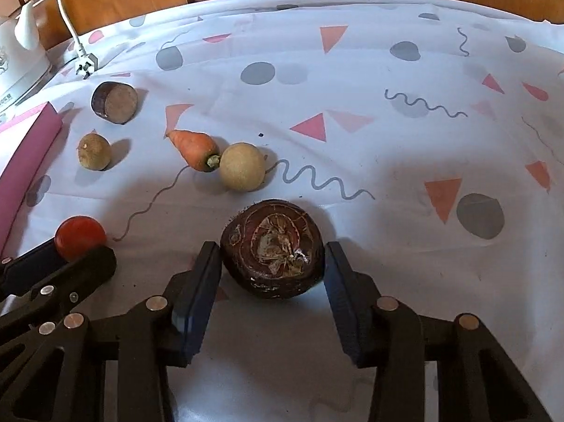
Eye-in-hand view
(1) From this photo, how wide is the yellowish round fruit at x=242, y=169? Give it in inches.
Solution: 1.0 in.
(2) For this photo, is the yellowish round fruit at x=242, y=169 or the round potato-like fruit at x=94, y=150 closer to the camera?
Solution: The yellowish round fruit.
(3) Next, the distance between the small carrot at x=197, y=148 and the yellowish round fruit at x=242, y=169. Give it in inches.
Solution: 1.4 in.
